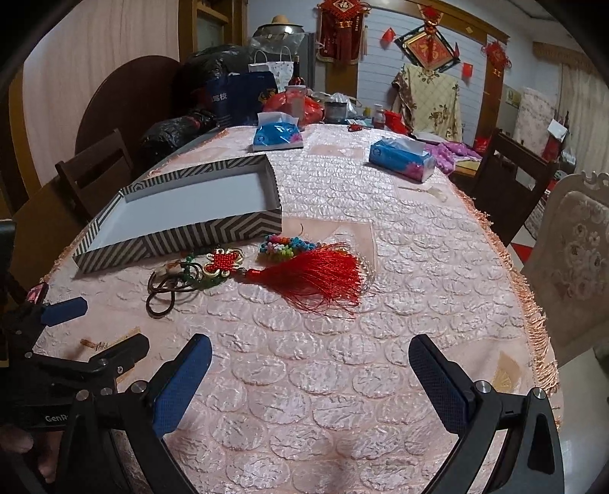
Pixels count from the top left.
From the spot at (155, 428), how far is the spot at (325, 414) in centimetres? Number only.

12.6

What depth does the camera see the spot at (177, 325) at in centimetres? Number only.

19.7

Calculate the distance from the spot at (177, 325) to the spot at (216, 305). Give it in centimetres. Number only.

4.4

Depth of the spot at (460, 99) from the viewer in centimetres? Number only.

188.1

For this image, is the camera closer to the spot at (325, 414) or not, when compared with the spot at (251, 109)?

Yes.

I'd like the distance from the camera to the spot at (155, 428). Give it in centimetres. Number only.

4.9

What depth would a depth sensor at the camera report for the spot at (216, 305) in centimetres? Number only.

21.4

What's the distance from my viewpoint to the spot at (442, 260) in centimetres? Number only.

25.9

